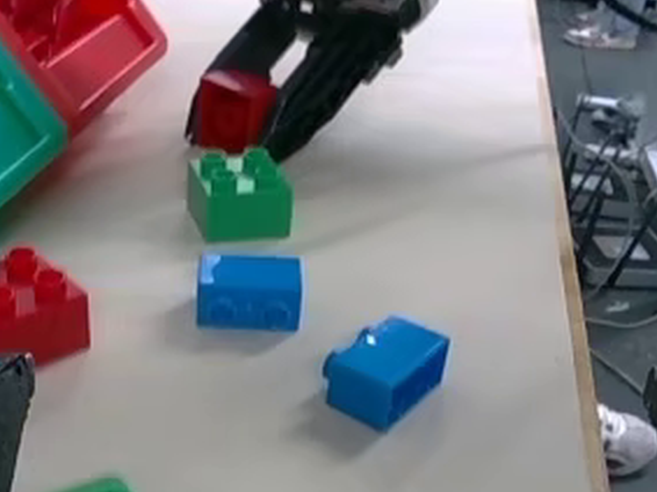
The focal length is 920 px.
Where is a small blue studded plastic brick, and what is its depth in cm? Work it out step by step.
Position in the image: (247, 293)
Opposite edges: (198, 290), (301, 294)
Size in pixels = √((301 - 198)² + (294 - 290)²) = 103 px
Physical size ≈ 3.0 cm
Depth = focal length × physical size / size in pixels = 920 × 3.0 / 103 = 26.8 cm
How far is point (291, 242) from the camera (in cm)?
32.2
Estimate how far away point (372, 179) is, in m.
0.366
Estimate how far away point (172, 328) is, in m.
0.273
